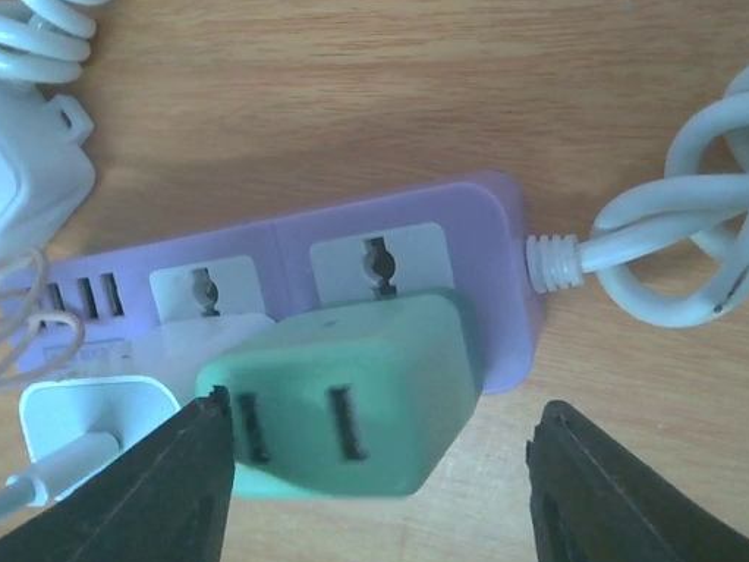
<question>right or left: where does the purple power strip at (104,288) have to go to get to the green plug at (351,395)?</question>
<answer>right</answer>
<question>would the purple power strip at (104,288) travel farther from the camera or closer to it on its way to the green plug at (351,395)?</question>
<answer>closer</answer>
